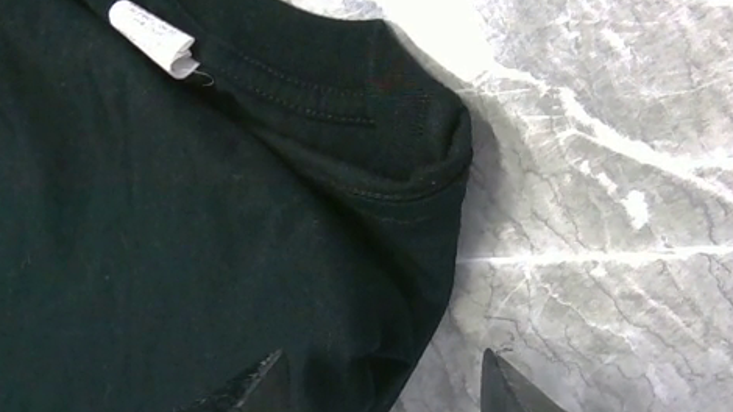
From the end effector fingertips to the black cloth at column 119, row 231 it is twelve centimetres.
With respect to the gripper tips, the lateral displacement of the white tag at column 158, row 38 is seven centimetres left.
